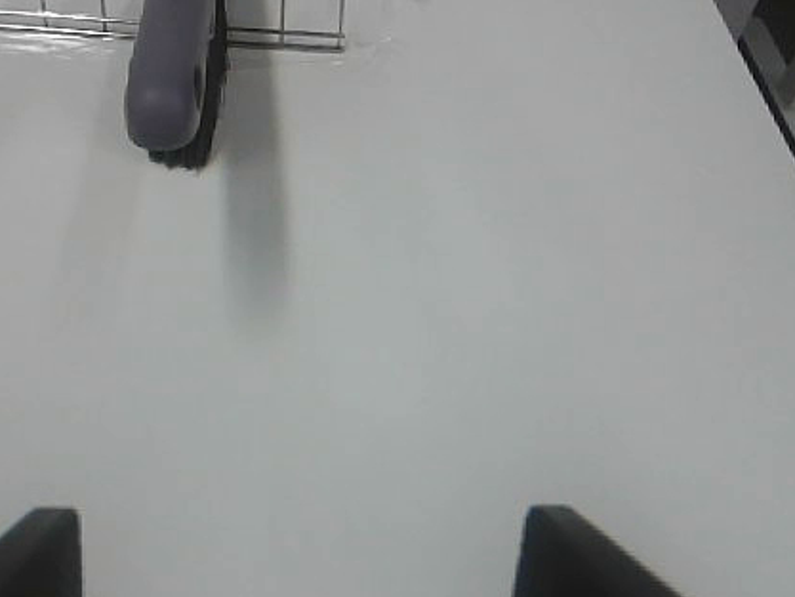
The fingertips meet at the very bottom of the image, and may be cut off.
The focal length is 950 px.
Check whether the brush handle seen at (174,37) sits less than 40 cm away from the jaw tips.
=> yes
